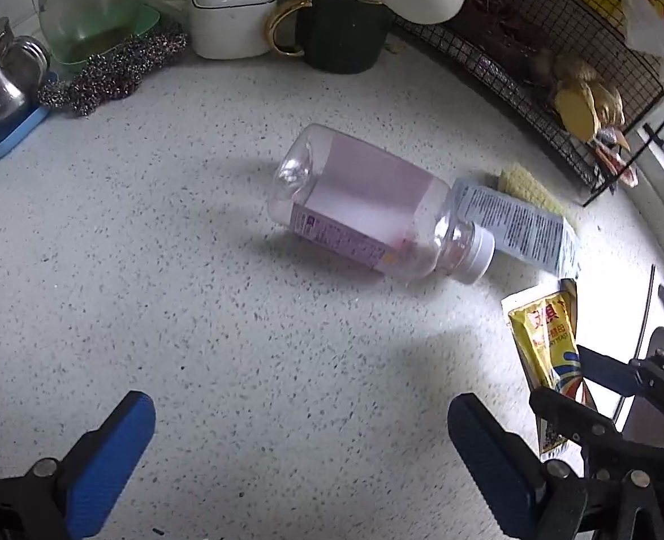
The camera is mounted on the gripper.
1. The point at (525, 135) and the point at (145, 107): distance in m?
0.378 m
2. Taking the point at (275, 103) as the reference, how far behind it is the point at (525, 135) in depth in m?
0.057 m
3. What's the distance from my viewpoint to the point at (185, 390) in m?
0.172 m
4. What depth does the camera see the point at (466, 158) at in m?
0.280 m
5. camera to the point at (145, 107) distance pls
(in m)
0.241 m
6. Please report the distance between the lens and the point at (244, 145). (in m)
0.241 m
